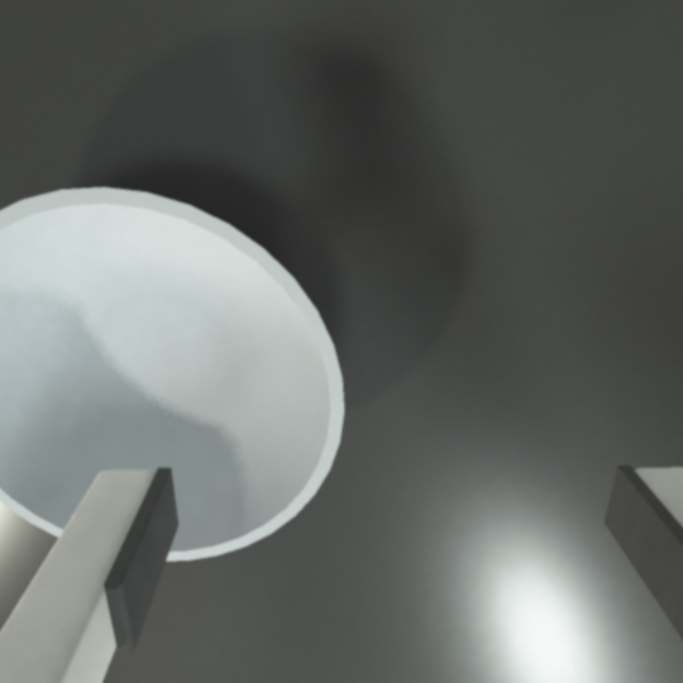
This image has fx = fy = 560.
In the wrist view, how should the gripper be shifted to sit in line with the point at (425, 649)? Give it in meters. A rough figure will do. Reply in plain English. Needs 0.02 m right and 0.12 m down to point at the point at (425, 649).
How far past the fingertips, in the pointing direction, is the bowl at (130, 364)? Give it in meters. A rough figure will do. Reply in plain English. Approximately 0.06 m.
Should the end effector go left or right so it's aligned with the bowl? Reply in plain English. Going by the photo, left.
